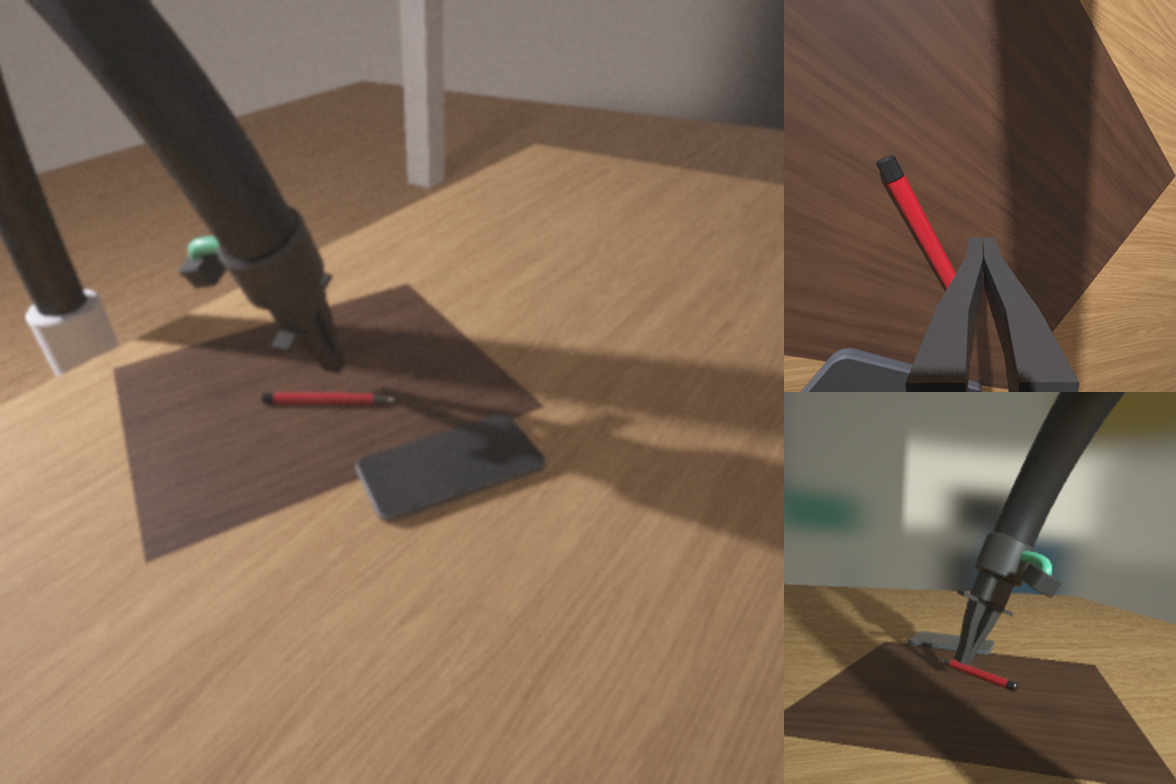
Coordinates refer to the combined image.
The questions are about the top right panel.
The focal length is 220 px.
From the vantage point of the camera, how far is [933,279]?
16.6cm

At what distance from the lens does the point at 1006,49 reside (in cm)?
13.4

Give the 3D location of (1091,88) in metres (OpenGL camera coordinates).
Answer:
(0.083, 0.080, -0.166)

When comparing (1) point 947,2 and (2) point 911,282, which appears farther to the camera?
(2) point 911,282

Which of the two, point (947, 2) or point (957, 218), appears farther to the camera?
point (957, 218)

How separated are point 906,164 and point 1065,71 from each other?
4.95 inches

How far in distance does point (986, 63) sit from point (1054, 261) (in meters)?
0.18

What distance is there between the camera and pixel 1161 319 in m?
0.34

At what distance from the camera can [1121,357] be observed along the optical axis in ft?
1.10

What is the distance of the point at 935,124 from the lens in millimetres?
133

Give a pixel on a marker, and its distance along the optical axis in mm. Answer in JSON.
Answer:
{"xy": [915, 216], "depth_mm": 134}

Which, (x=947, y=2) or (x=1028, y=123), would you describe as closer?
(x=947, y=2)

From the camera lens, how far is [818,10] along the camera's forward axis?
99mm

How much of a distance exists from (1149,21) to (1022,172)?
0.483 feet

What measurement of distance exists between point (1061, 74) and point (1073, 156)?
6.1cm

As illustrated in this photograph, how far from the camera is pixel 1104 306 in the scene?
0.888 ft

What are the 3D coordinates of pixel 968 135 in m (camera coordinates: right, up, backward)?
(-0.008, 0.039, -0.142)

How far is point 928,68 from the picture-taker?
122 mm
